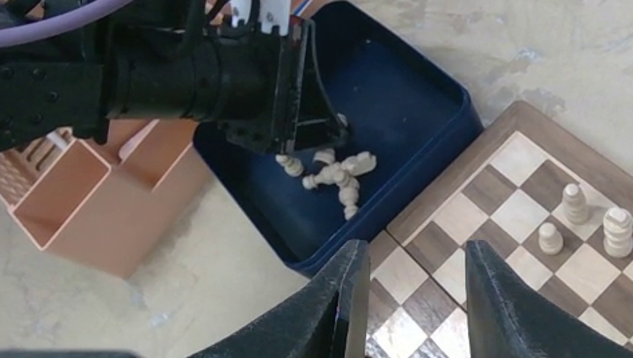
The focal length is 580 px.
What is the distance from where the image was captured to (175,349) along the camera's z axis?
51.0cm

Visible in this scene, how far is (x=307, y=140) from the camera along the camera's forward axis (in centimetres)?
46.6

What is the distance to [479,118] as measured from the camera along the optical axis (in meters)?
0.466

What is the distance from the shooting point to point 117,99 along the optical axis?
0.353m

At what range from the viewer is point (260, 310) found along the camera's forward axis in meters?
0.487

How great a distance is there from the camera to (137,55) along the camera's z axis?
35.5cm

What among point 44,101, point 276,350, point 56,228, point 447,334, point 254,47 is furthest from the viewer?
point 56,228

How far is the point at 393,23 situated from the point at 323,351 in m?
0.503

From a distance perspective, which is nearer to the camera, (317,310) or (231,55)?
(317,310)

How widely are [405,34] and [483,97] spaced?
0.110m

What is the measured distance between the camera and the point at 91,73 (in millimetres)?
328

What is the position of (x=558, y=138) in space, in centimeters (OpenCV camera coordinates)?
(17.4, -2.9, 39.8)

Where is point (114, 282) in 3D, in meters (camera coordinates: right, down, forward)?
(-0.182, 0.096, 0.576)

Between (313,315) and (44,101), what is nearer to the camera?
(313,315)

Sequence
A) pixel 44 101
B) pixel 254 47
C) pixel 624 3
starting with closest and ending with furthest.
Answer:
1. pixel 44 101
2. pixel 254 47
3. pixel 624 3

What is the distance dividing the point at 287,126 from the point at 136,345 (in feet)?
0.808

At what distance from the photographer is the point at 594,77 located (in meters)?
0.431

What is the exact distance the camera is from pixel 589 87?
0.429 m

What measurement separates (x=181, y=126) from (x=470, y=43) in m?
0.269

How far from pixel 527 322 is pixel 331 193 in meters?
0.415

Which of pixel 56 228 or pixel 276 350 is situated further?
pixel 56 228

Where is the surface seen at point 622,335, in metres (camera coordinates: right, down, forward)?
(0.185, 0.095, 0.324)

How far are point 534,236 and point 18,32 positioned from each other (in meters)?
0.312
